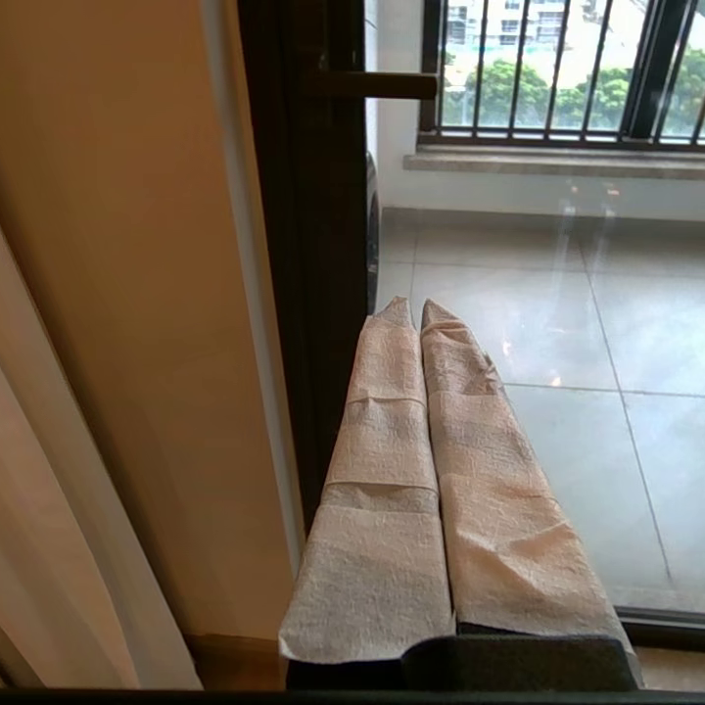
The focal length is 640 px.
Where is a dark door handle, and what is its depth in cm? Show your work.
Position in the image: (337, 84)
Edges: (301, 82), (437, 86)
Apparent span = sqrt((437 - 301)^2 + (86 - 82)^2) = 136 px
Actual span: about 10.4 cm
Depth = focal length * actual span / apparent span = 640 * 10.4 / 136 = 48.9 cm
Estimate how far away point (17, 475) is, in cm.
58.9
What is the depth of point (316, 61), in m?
0.52
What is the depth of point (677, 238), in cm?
189.5
